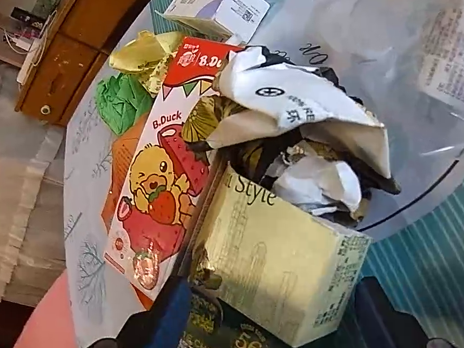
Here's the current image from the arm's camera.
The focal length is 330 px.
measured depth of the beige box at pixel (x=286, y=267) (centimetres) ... 10
